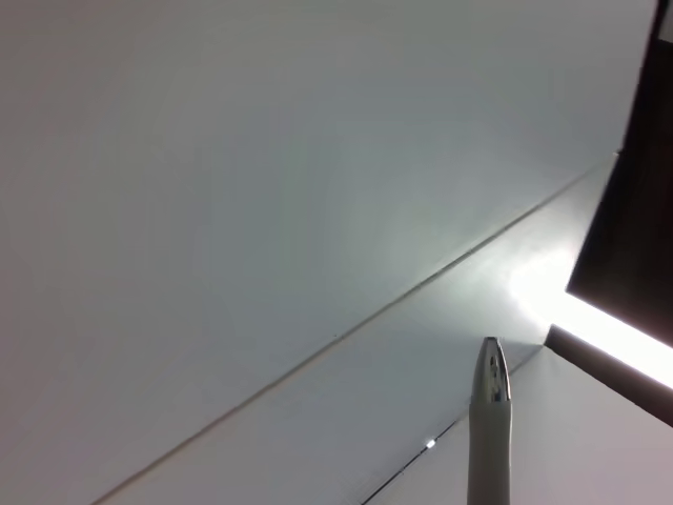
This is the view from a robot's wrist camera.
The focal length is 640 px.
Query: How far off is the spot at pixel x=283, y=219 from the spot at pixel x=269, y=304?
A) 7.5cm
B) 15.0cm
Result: A)
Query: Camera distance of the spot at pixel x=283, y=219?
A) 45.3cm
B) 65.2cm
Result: A)
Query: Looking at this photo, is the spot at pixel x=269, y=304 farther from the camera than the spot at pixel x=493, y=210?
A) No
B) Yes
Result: A)
